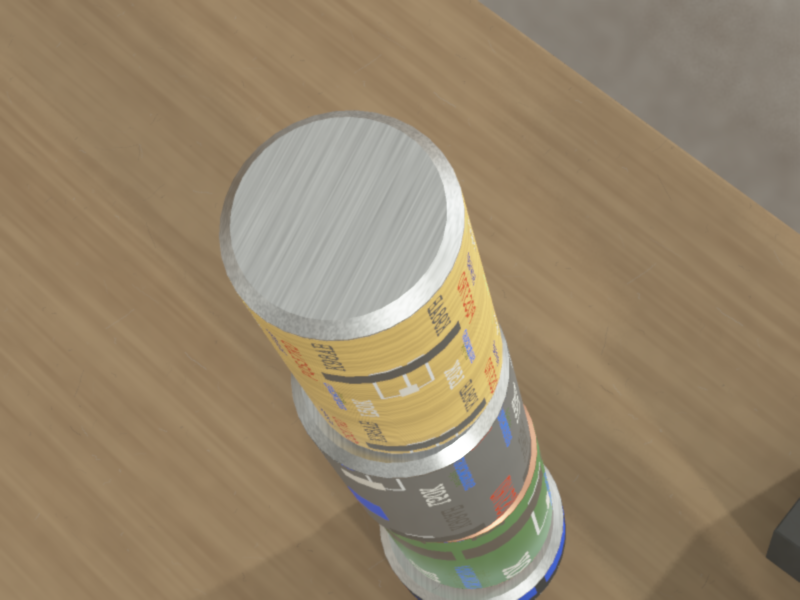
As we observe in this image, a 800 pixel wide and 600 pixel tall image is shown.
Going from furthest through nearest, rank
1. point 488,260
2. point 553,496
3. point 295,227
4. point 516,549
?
point 488,260
point 553,496
point 516,549
point 295,227

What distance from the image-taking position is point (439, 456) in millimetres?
524

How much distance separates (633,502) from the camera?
2.511ft

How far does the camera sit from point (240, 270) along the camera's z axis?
0.422 metres

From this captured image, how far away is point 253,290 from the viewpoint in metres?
0.419

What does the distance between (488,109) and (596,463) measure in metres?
0.200

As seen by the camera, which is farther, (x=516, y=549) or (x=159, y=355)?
(x=159, y=355)

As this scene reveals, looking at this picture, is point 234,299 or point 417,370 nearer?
point 417,370

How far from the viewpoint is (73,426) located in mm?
821

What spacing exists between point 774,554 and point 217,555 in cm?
26.5

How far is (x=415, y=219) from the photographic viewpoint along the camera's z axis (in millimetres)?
419

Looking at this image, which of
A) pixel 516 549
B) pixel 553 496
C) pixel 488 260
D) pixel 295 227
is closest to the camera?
pixel 295 227

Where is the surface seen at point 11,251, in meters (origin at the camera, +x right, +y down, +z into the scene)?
(-0.208, -0.026, 0.862)

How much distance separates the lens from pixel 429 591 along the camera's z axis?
730mm

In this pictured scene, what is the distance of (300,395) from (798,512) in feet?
0.865

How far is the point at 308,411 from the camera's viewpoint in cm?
53.5

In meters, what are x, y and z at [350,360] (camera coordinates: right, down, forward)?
(-0.013, 0.016, 0.431)

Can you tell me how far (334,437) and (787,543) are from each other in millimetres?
257

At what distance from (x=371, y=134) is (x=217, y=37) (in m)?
0.480

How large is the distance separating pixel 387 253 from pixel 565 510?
1.242 feet

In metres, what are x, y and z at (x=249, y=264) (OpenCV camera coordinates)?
(-0.039, -0.009, 0.422)

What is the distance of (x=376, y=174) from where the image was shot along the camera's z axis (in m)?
0.425

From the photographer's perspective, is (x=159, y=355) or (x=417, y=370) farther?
(x=159, y=355)
